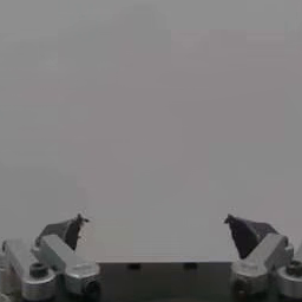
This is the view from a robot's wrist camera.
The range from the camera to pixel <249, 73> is 700 mm.
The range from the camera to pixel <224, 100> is 705 mm.
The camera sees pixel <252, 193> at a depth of 715 mm.
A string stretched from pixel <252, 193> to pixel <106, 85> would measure 330 mm.
